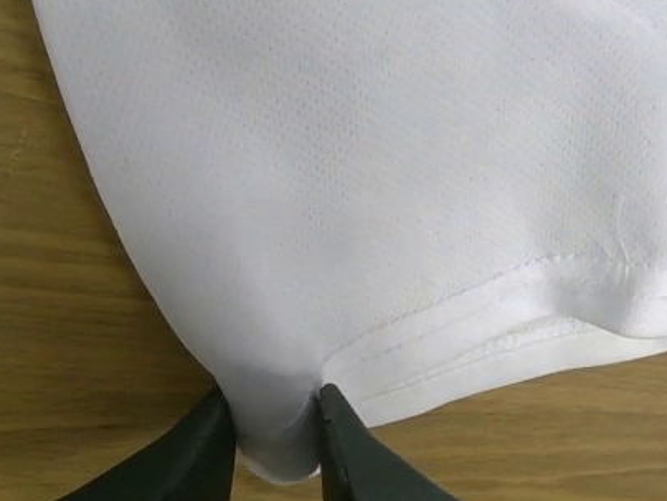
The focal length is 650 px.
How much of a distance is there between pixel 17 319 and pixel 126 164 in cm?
3.8

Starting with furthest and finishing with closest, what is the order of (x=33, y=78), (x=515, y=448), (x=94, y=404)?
1. (x=515, y=448)
2. (x=94, y=404)
3. (x=33, y=78)

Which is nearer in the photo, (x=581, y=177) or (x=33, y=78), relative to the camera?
(x=33, y=78)

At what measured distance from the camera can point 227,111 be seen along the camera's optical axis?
0.121 m

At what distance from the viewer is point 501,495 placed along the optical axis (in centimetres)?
20.0

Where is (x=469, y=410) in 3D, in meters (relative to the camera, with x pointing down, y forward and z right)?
(0.045, 0.179, 0.038)

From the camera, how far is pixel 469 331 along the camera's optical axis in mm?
158

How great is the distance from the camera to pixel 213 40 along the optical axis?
11.5cm

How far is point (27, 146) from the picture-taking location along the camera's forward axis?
11.2 cm

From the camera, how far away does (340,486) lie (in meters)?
0.087

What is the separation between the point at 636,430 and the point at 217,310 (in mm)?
155

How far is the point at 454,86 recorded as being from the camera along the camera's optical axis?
134mm

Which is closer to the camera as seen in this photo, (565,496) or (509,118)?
(509,118)

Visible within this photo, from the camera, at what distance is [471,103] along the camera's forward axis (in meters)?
0.137

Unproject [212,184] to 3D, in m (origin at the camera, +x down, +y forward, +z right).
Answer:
(-0.012, 0.123, -0.023)

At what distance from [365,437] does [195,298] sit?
0.046m

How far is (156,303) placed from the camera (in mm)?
130

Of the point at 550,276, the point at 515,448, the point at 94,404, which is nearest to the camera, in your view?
the point at 94,404

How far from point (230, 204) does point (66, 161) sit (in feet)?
0.100

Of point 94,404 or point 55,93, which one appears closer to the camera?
point 55,93

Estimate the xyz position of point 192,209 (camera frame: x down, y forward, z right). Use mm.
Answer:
(-8, 123, -27)

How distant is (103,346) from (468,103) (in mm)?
90
